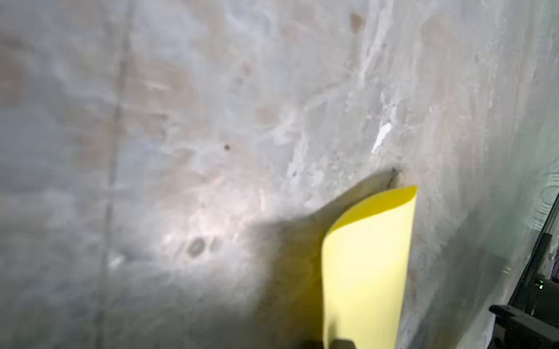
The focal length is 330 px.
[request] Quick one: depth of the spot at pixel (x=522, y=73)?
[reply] 0.188 metres.
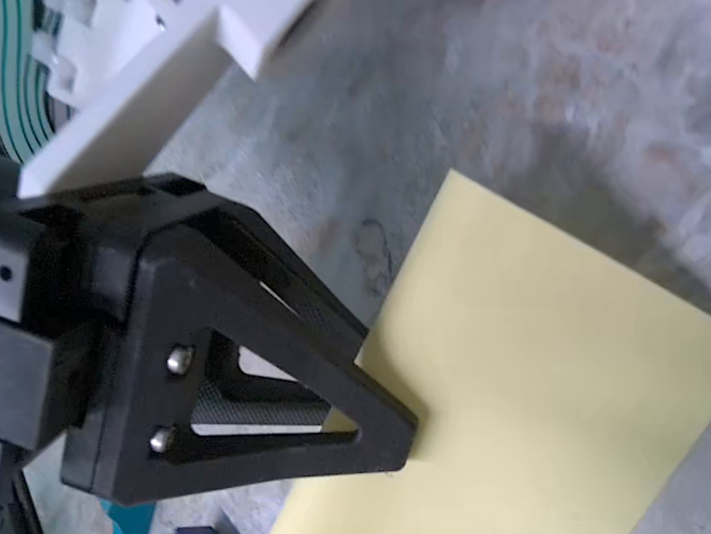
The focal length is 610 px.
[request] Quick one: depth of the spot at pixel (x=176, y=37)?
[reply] 0.151 metres.
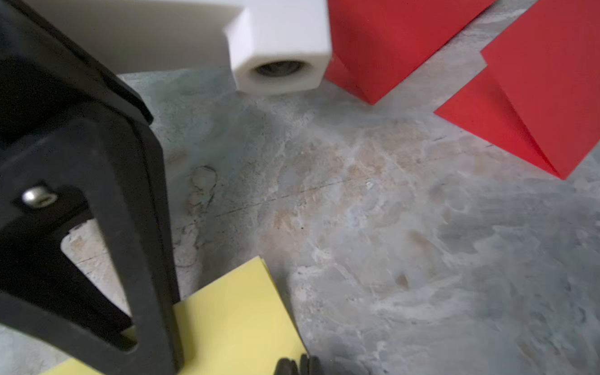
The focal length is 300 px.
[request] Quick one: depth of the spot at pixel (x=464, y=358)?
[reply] 0.089 metres.
